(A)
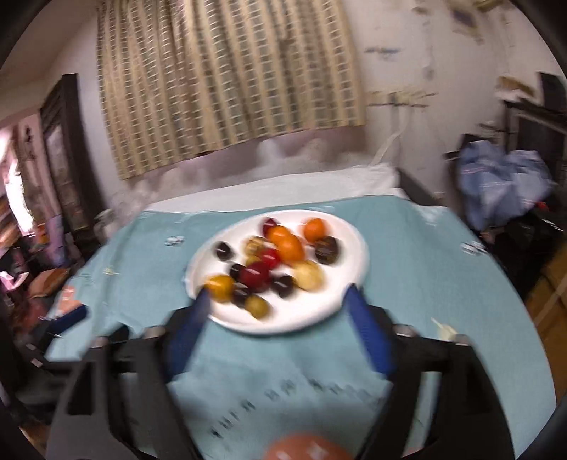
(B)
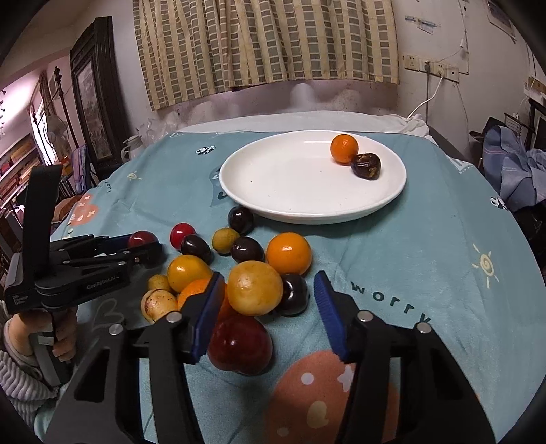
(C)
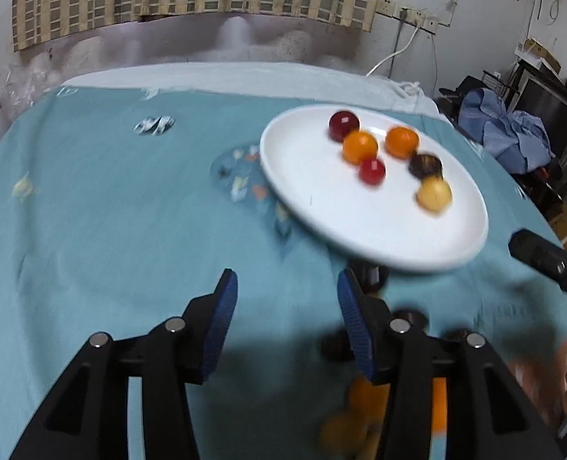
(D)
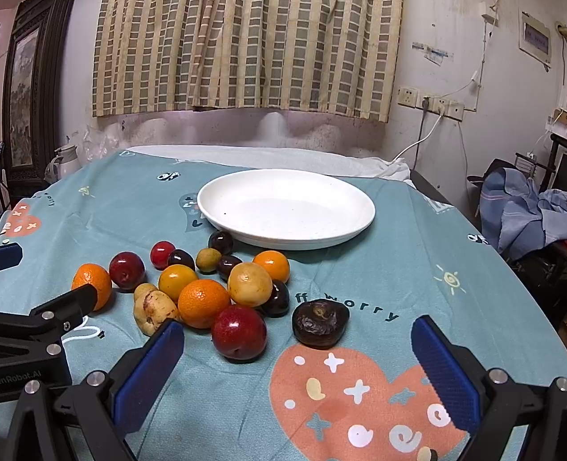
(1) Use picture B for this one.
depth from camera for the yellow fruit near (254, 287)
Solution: 12.2 centimetres
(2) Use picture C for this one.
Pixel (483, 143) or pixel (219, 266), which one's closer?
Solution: pixel (219, 266)
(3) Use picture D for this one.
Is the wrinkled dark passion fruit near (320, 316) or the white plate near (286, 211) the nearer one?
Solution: the wrinkled dark passion fruit
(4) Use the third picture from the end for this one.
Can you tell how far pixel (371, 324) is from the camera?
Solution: 6.7 centimetres
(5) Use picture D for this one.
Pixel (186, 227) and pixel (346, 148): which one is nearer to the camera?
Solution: pixel (186, 227)
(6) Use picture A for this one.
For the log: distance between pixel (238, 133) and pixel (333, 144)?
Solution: 47.2 centimetres
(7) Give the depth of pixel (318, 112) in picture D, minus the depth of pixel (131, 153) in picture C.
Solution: 83.2 centimetres
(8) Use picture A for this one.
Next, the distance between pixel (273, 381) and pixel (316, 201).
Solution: 41.4 centimetres
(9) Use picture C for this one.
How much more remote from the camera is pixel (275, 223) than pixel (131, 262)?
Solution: 4.1 centimetres
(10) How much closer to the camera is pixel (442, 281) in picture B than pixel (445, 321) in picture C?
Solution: 4.8 centimetres
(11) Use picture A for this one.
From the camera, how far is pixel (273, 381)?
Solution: 17.8 centimetres
